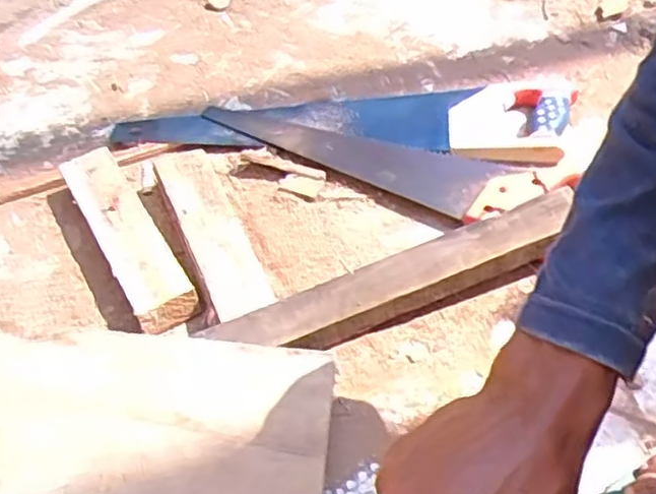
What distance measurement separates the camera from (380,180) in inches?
30.84

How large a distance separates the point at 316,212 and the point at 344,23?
1.238 ft

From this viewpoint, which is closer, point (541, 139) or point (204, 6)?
point (541, 139)

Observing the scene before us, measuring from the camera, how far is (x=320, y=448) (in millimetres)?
535

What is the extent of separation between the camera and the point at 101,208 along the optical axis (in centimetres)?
72.5

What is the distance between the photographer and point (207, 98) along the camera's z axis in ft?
3.00

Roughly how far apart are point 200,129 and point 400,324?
0.36 meters

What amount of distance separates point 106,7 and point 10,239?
47.3cm

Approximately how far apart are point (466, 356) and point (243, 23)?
61.8 cm

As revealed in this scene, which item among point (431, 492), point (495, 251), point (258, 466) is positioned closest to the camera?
point (431, 492)

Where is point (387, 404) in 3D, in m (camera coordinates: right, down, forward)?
(0.052, 0.136, 0.615)

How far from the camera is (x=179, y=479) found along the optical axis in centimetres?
53.5

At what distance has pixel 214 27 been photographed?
40.20 inches

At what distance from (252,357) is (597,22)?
720 millimetres

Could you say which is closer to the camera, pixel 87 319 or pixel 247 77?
pixel 87 319

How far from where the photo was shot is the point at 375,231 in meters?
0.74

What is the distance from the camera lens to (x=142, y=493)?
0.54 meters

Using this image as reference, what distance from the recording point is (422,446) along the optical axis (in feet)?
1.05

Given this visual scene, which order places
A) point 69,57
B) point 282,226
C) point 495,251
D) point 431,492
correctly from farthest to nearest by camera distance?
point 69,57 → point 282,226 → point 495,251 → point 431,492

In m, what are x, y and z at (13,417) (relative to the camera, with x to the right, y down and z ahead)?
(-0.251, 0.136, 0.566)

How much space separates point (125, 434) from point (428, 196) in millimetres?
393

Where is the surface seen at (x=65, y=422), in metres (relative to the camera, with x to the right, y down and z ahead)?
(-0.208, 0.139, 0.560)

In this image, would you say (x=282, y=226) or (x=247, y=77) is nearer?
(x=282, y=226)
